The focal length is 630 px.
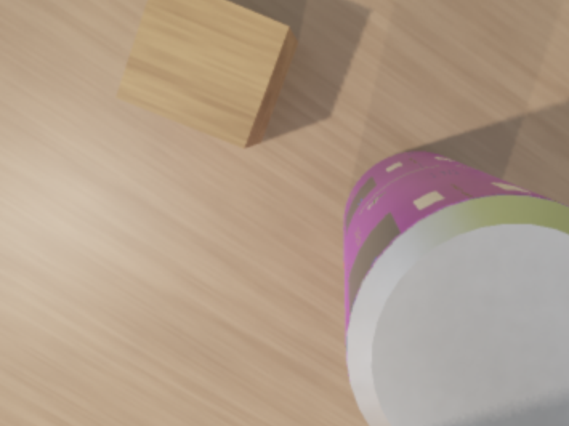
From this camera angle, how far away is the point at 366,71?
22.4cm

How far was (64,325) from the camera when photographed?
0.249 meters

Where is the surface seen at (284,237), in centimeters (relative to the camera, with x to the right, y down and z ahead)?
(0.0, 0.9, 23.6)

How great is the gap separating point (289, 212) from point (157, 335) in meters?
0.071

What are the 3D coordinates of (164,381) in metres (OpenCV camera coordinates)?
(-0.047, 0.066, 0.249)

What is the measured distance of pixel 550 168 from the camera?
223 millimetres

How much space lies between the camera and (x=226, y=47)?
0.187m

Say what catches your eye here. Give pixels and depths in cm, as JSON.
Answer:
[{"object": "can", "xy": [489, 324], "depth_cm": 9.8}, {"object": "block", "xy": [207, 63], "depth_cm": 18.8}]

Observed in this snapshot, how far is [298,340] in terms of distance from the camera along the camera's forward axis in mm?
242

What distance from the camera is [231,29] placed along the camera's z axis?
186mm

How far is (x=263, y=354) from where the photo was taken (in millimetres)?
244

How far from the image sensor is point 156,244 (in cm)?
24.1
